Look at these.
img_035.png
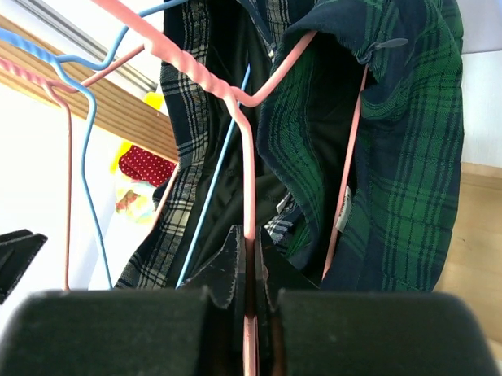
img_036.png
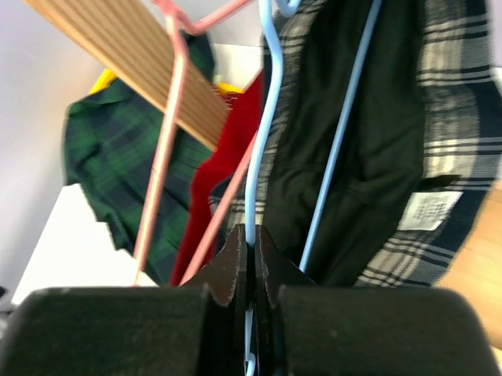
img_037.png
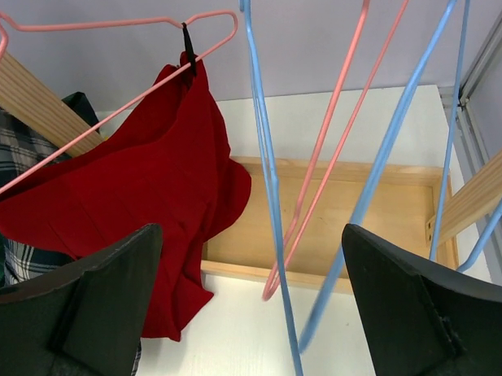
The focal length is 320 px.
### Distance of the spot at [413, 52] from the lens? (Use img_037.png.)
about 650 mm

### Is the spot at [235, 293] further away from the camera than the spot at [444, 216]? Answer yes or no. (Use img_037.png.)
yes

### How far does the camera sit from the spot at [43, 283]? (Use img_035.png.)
about 806 mm

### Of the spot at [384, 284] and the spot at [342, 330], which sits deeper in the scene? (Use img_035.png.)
the spot at [384, 284]

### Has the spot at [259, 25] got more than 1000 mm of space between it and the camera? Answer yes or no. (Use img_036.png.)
no

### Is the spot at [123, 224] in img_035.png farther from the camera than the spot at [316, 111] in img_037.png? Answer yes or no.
yes

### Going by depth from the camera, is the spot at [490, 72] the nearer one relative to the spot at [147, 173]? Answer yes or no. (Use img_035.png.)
yes

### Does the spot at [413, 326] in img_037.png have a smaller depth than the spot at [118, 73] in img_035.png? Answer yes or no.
yes

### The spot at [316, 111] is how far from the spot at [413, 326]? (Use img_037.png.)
about 700 mm

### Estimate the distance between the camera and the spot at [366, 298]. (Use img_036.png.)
about 33 mm

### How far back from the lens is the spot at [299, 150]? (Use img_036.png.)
about 246 mm

